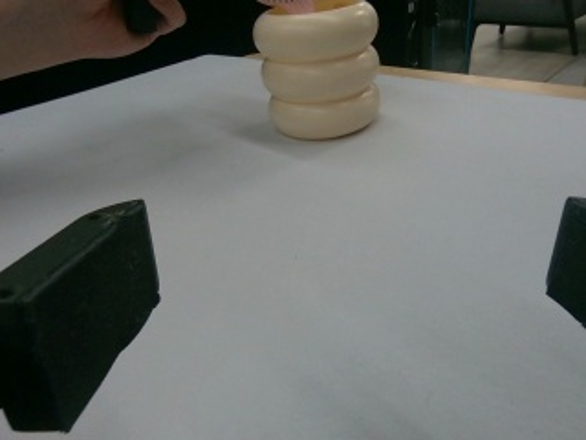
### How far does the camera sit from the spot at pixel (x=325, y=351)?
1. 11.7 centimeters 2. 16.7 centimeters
2

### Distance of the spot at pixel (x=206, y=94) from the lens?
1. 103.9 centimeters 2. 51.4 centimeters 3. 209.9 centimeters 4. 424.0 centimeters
2

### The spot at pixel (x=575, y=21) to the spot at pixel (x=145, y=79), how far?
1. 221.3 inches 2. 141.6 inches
2

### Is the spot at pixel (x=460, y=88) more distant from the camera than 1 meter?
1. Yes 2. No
2

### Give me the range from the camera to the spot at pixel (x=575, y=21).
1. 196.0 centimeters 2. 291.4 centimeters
2

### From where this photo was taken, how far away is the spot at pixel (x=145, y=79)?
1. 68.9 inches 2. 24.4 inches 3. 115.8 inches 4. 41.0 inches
2

